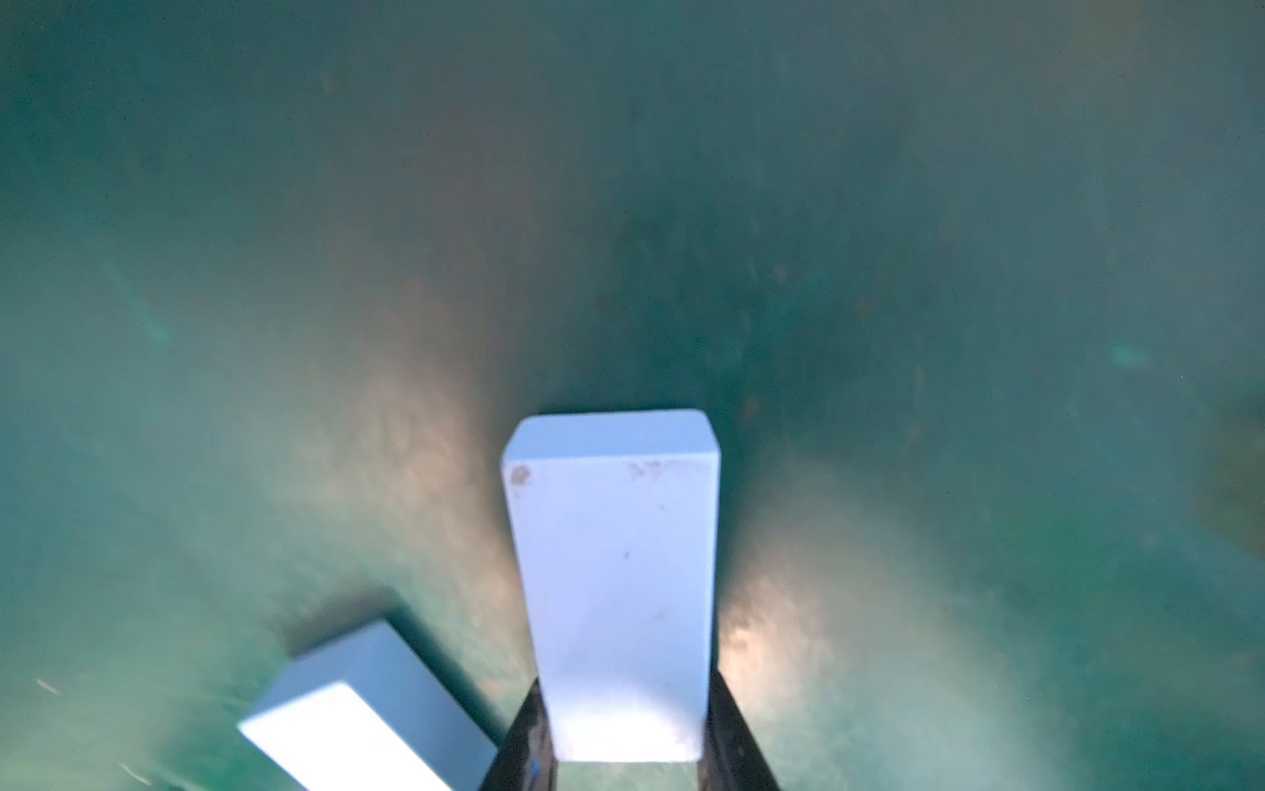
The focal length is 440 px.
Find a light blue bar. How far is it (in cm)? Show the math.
Pixel: (617, 561)
Edge pixels: (523, 588), (714, 585)
Span in the image = sqrt((714 - 523)^2 + (588 - 585)^2) = 191 px
Actual span: about 2.8 cm
Depth = focal length * actual span / span in the image = 440 * 2.8 / 191 = 6.5 cm
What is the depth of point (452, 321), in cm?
6.7
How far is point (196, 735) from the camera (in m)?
0.11
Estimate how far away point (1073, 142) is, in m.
0.05
